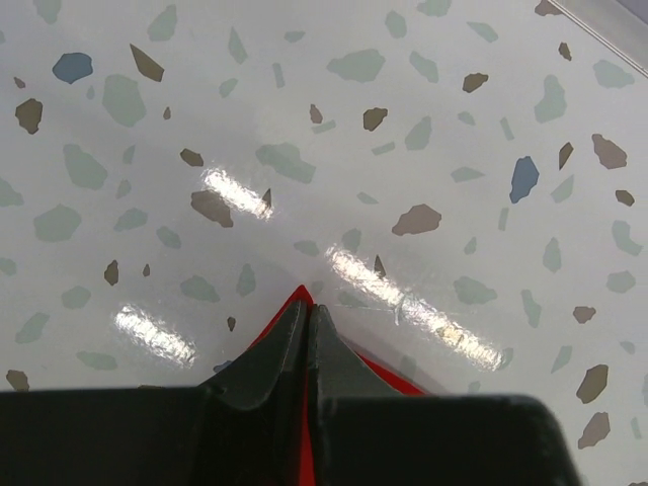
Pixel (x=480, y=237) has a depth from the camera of 17.8 centimetres.
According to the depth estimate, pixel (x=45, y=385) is 16.6 centimetres from the camera.
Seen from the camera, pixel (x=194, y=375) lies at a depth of 17.1 centimetres.
